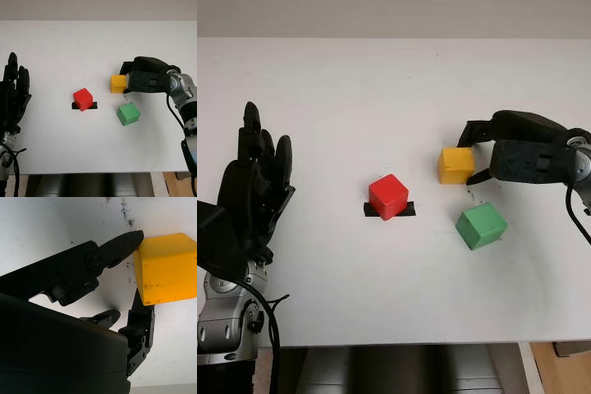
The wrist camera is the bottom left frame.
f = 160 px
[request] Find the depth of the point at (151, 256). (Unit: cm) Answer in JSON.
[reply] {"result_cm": 11.3}
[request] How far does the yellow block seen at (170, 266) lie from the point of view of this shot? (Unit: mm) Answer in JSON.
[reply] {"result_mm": 117}
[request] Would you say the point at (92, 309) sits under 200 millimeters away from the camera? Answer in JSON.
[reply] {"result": false}
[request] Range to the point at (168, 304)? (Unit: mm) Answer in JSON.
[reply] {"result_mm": 230}
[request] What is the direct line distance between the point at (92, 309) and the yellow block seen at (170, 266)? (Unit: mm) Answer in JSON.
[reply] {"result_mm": 148}
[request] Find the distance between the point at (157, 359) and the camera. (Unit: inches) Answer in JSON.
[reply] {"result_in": 14.4}
